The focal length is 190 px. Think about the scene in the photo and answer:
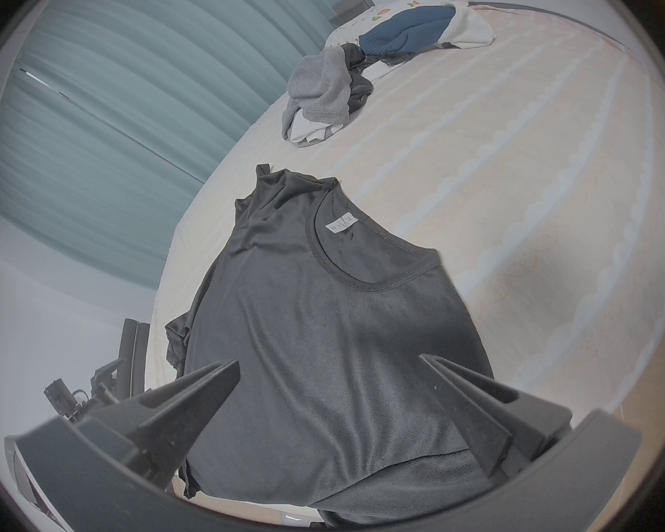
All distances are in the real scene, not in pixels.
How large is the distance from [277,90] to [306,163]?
126.0 centimetres

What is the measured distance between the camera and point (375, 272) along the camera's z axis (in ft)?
0.57

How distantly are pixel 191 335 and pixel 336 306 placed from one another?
37.1cm

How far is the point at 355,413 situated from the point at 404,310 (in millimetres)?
92

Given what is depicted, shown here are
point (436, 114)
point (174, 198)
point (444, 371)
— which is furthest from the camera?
point (174, 198)

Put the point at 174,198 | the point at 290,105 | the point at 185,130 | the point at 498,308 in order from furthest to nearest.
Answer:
the point at 174,198
the point at 185,130
the point at 290,105
the point at 498,308

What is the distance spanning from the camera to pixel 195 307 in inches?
14.73

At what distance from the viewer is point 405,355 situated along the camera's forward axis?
13.2cm

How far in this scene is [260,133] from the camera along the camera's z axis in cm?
65.7

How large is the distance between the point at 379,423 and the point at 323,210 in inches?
8.96

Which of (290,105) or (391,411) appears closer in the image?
(391,411)

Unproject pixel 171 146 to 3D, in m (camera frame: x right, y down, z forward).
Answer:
(-1.151, -0.862, 0.990)

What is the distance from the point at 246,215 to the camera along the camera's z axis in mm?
367

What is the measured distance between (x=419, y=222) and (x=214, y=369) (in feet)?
0.61

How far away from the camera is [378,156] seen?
0.23 m

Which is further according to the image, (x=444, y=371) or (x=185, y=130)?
(x=185, y=130)

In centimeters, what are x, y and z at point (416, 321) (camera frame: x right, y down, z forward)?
(6.4, 4.1, 13.8)

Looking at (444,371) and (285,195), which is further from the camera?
(285,195)

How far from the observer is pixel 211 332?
30.0 centimetres

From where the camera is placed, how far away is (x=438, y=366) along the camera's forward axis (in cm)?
7.6

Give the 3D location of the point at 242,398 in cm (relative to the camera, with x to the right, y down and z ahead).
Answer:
(-11.3, 17.0, 20.6)

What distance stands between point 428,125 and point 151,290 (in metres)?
2.95

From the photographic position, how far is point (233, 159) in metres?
0.77
